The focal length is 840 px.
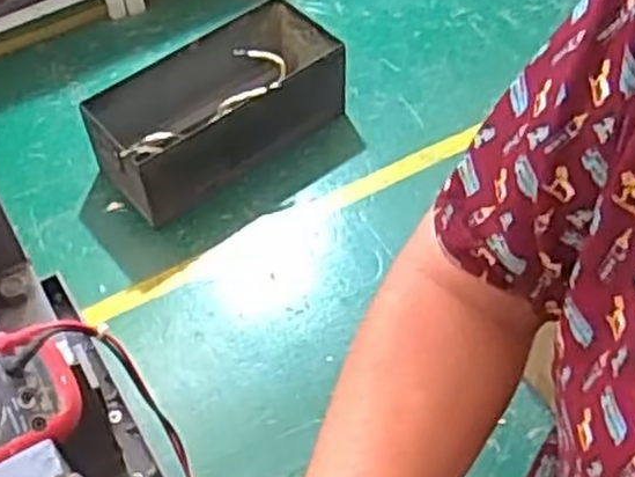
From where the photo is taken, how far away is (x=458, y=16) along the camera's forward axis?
7.723ft

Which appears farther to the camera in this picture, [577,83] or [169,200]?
[169,200]

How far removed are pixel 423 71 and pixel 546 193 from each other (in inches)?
75.33

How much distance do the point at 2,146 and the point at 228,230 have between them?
0.652 m

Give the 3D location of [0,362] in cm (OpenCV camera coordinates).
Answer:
(-21.0, 8.3, 54.2)

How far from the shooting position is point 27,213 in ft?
6.342

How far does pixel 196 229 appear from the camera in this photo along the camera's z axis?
6.208 feet

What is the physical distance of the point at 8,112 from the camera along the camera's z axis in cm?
215.1

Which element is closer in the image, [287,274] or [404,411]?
[404,411]

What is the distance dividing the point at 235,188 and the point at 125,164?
299 mm

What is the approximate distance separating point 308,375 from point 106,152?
68.3cm

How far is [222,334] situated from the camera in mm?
1712

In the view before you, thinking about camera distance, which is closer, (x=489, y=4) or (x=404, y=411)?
(x=404, y=411)

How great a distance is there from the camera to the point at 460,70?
2.210m

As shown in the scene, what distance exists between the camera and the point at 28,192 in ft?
6.486

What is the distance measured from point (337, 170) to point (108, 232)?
0.553 meters

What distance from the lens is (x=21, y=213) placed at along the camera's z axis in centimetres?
192.8

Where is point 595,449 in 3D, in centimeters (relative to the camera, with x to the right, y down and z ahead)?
(10.3, 7.9, 31.9)

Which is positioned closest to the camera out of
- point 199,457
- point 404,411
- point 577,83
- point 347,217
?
point 577,83

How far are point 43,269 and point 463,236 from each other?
60.79 inches

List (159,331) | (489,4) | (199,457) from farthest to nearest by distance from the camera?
(489,4) > (159,331) > (199,457)

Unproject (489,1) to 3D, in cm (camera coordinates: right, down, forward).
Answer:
(48.0, -66.1, 237.5)

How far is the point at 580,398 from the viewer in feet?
1.100
